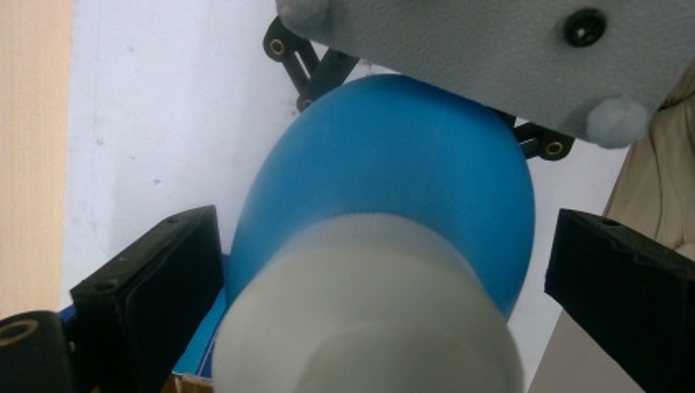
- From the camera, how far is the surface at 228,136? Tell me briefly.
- Close to 32.8 cm.
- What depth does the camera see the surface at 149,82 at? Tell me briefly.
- Maybe 32.0 cm.
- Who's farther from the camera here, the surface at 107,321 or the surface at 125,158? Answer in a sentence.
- The surface at 125,158 is farther.
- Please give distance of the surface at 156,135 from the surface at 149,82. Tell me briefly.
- roughly 4.7 cm
